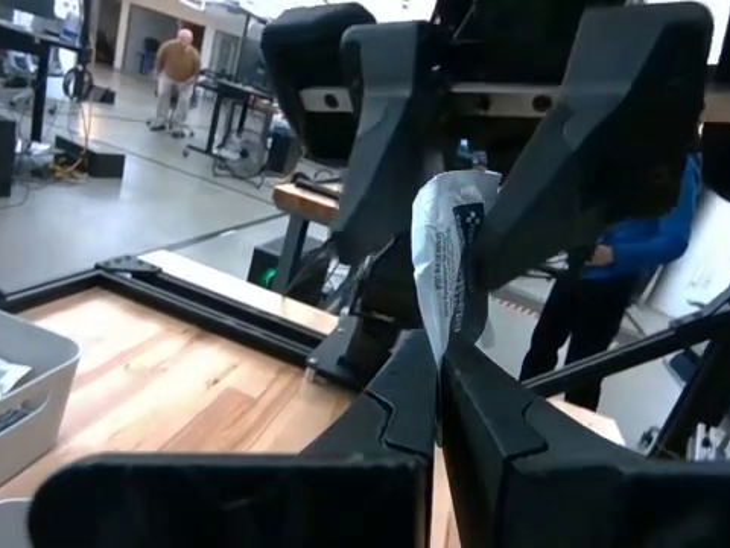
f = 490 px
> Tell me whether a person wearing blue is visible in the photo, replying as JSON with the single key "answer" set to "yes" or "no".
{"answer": "yes"}
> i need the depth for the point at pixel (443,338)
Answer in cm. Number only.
9.4
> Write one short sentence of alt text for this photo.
A black robot gripper holds up a small wrapped item above a wooden work surface in a large workshop.
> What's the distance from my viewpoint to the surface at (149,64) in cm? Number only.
490.0
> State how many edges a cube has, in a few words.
Twelve edges
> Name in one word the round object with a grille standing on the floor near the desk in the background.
Fan
